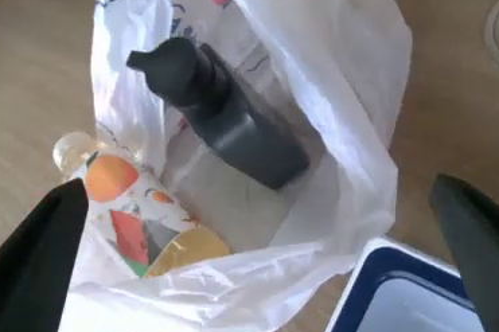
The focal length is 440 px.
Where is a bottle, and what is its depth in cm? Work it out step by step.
Location: (159, 238)
Edge pixels: (105, 239), (158, 182)
Apparent size = sqrt((158 - 105)^2 + (239 - 182)^2) = 78 px
Physical size ≈ 5.6 cm
Distance = focal length * physical size / apparent size = 440 * 5.6 / 78 = 31.6 cm
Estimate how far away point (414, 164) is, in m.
0.26
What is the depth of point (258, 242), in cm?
30.2
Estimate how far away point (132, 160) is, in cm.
32.8
